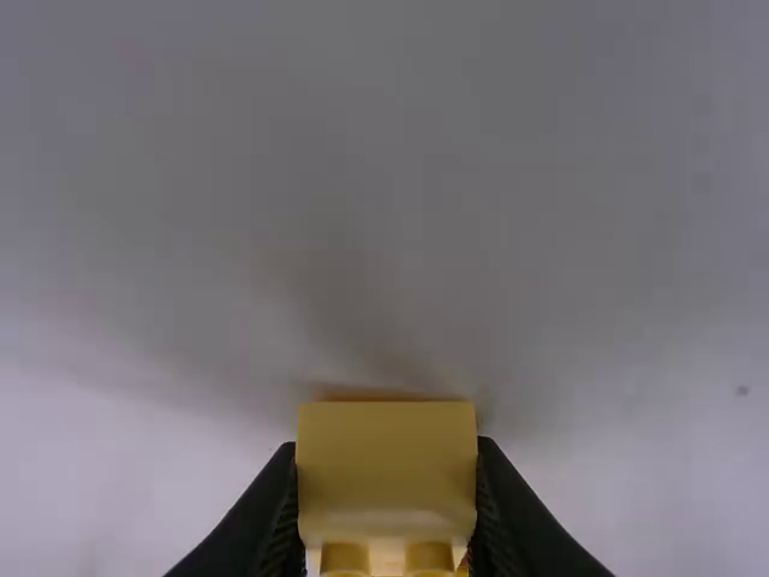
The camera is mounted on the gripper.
Input: Checking: how far is the loose light yellow block seen at (387, 470) from my camera right now?
Output: Around 8.1 cm.
